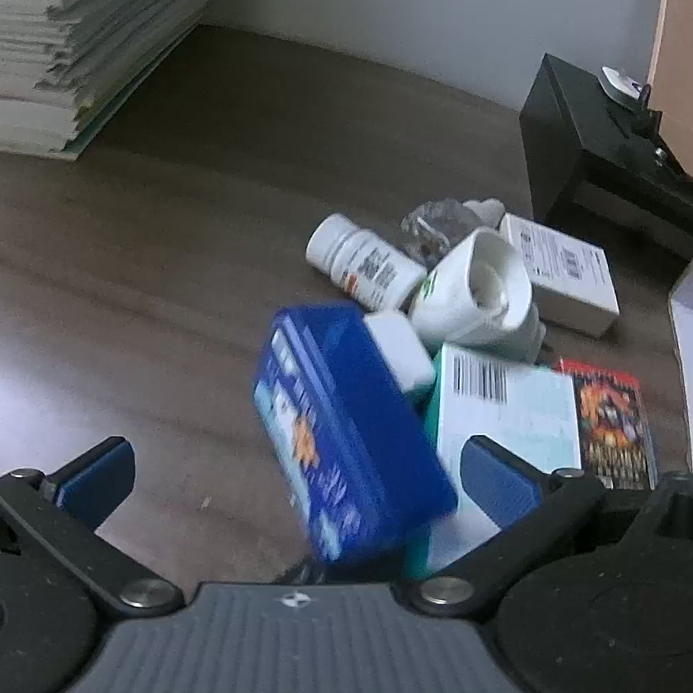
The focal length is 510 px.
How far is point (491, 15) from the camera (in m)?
0.400
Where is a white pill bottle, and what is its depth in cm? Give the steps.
Position in the image: (363, 263)
Edges: (314, 232), (411, 298)
Span in the image = √((411 − 314)² + (298 − 232)²) = 117 px
Real span ≈ 6.0 cm
Depth = focal length × real span ÷ span in the image = 510 × 6.0 ÷ 117 = 26.2 cm
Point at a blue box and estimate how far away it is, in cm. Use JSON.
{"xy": [343, 426], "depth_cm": 15.7}
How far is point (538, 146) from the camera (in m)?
0.369
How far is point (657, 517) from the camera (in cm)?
7.0
